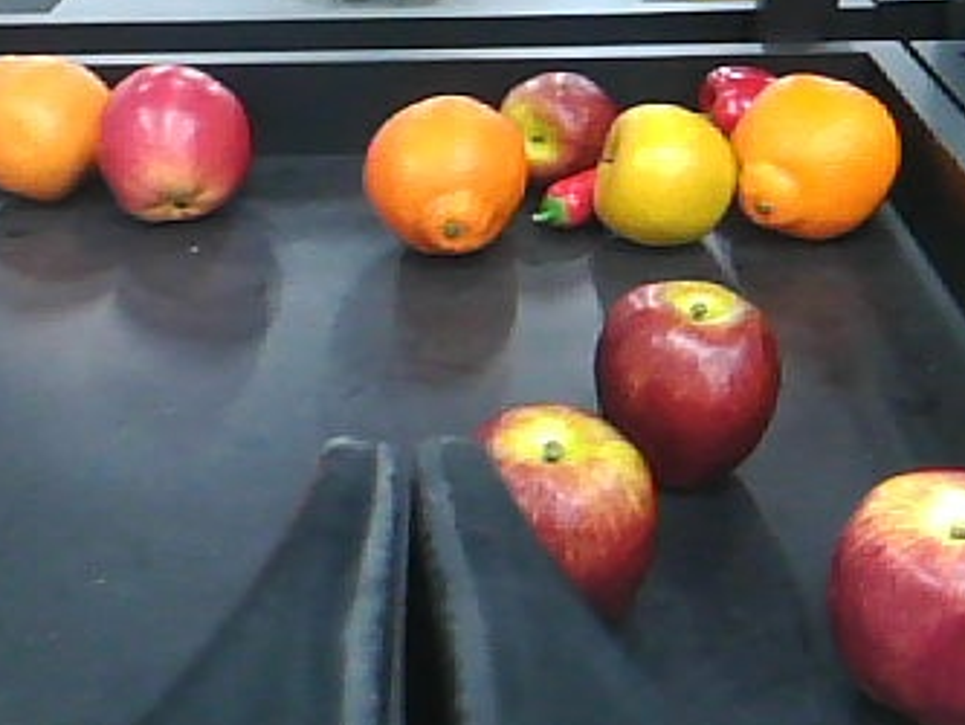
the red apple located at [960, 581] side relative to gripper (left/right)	right
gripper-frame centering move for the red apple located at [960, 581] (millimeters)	right by 177, down by 203
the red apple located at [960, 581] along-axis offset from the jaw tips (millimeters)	271
